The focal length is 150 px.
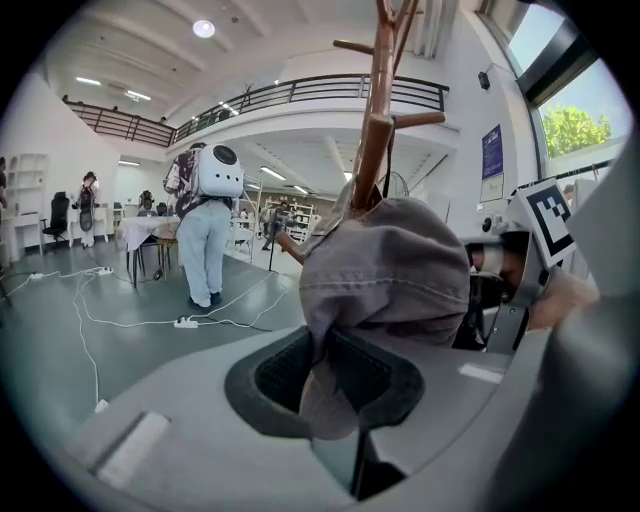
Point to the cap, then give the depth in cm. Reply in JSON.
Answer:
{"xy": [391, 269], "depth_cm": 10.1}

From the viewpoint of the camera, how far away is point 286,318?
4.930 ft

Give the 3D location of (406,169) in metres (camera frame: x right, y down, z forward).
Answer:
(1.890, -1.855, 2.754)

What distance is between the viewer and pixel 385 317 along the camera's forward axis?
0.099 m

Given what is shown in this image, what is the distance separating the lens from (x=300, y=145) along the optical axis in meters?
2.668

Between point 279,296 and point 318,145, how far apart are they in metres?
2.829

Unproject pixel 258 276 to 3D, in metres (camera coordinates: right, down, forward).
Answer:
(-0.974, 0.348, 2.313)

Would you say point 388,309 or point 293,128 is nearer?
point 388,309

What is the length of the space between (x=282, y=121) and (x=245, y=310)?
2.729 metres

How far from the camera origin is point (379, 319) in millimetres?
99

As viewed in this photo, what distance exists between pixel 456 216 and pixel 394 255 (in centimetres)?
192.5

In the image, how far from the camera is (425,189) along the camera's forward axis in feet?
7.728

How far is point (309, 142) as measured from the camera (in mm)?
2495

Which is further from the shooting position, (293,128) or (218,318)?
(293,128)

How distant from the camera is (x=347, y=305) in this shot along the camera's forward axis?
0.096 metres

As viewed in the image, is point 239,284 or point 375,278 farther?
point 239,284

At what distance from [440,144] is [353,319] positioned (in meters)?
2.482

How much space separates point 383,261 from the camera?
0.100 metres
